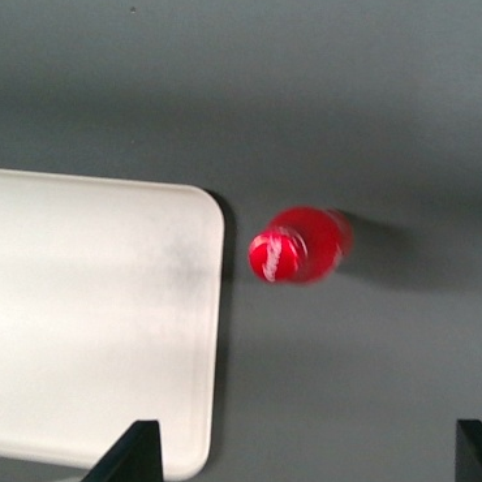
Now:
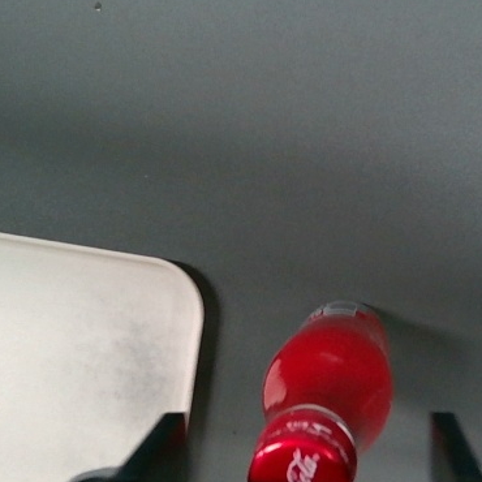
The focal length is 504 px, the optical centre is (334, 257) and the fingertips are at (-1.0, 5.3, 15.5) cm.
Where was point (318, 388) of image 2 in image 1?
[287, 222]
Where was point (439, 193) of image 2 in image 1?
[383, 126]
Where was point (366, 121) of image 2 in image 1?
[328, 78]
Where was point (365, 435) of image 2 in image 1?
[321, 260]
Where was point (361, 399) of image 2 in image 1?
[319, 243]
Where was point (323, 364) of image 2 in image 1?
[294, 217]
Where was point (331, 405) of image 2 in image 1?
[294, 228]
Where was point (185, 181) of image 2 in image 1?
[204, 131]
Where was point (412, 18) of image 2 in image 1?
[356, 0]
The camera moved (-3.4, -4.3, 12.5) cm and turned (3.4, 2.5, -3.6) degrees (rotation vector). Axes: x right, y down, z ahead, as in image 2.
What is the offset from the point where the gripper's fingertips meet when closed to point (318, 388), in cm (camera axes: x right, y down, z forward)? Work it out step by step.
In image 1: (287, 222)
Lens distortion: small
Without the rotation = (287, 222) rotated by (-3.4, -2.5, 3.6) degrees = (266, 248)
Parallax in y = 248 - 388 = -140 px
Pixels from centre = 248 - 257 = -9 px
Depth = (focal length · move down - pixels from centre · move ahead) / parallax = (504 · (-4.3) - (-9) · 12.5) / (-140) = (-2167.2 - (-112.5)) / (-140) = -2054.7 / (-140) = 14.7 cm
Right of the camera = (x - centre x) · depth / focal length = (318 - 334) · 14.7 / 504 = -0.5 cm
Down from the camera = (y - centre y) · depth / focal length = (388 - 257) · 14.7 / 504 = 3.8 cm
From the fingertips = (right, down, depth) - fingertips = (-0.5, 3.8, 14.7) - (-1.0, 5.3, 15.5) = (0.5, -1.5, -0.8) cm
Would the fingertips close on that exact spot? maybe
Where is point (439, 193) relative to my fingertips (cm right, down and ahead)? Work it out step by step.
In image 1: (383, 126)
Lens distortion: small
Without the rotation = (383, 126) rotated by (-3.4, -2.5, 3.6) degrees = (367, 160)
Parallax in x = 367 - 439 = -72 px
Pixels from centre = 367 - 334 = 33 px
Depth = (focal length · move right - pixels from centre · move ahead) / parallax = (504 · (-3.4) - 33 · 12.5) / (-72) = (-1713.6 - 412.5) / (-72) = -2126.1 / (-72) = 29.5 cm
Right of the camera = (x - centre x) · depth / focal length = (439 - 334) · 29.5 / 504 = 6.1 cm
Down from the camera = (y - centre y) · depth / focal length = (193 - 257) · 29.5 / 504 = -3.7 cm
From the fingertips = (right, down, depth) - fingertips = (6.1, -3.7, 29.5) - (-1.0, 5.3, 15.5) = (7.1, -9.0, 14.0) cm
Would the fingertips close on that exact spot? no
